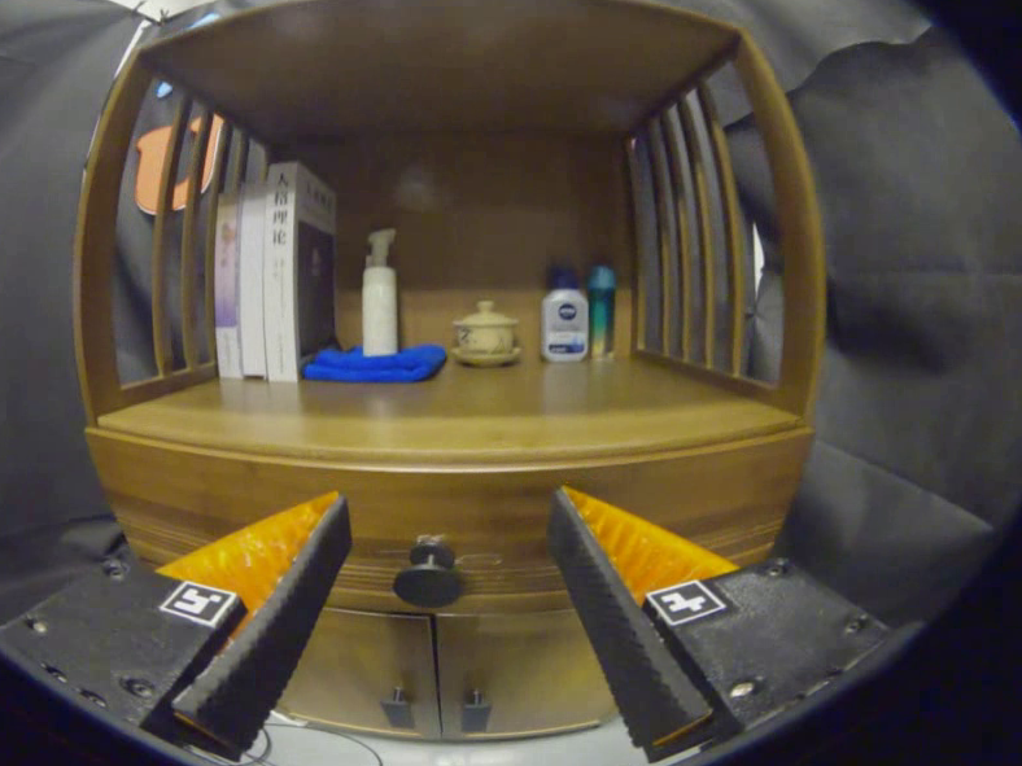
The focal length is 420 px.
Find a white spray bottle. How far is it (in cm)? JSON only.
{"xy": [375, 278], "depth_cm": 51.5}
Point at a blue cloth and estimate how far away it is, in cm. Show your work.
Pixel: (410, 364)
Edges: (306, 363), (442, 363)
Size in pixels = 442 − 306 = 136 px
True size ≈ 14.7 cm
Distance = focal length × true size / size in pixels = 420 × 14.7 / 136 = 45.4 cm
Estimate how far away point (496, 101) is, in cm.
42.7
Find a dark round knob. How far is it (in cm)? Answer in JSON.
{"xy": [427, 582], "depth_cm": 18.8}
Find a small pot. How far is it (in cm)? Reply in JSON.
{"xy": [485, 338], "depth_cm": 48.4}
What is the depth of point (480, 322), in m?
0.484
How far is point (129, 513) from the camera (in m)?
0.224
